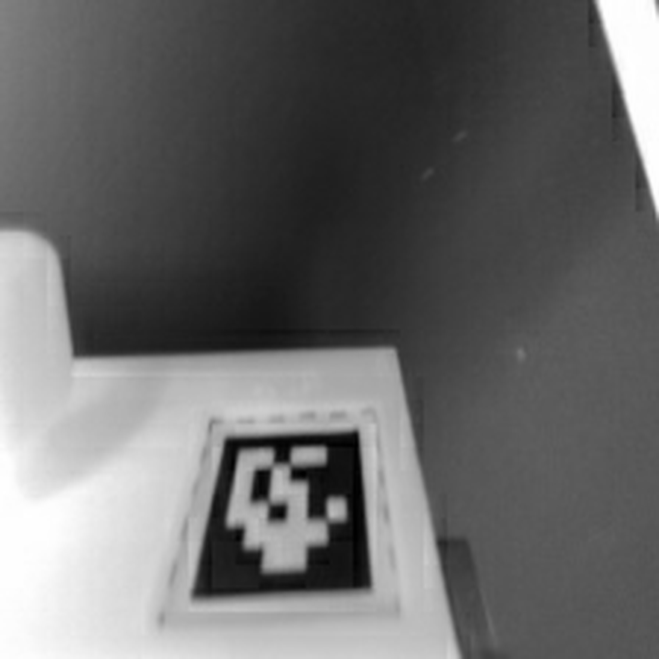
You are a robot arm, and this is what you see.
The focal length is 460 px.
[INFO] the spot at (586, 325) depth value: 12.9 cm.
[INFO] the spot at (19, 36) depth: 10.6 cm.
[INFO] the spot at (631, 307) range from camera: 12.9 cm.
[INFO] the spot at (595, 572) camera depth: 14.5 cm.
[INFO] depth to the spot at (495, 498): 13.8 cm.
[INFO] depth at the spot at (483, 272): 12.4 cm.
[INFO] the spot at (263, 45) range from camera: 11.0 cm.
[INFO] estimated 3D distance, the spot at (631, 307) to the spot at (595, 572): 4.9 cm.
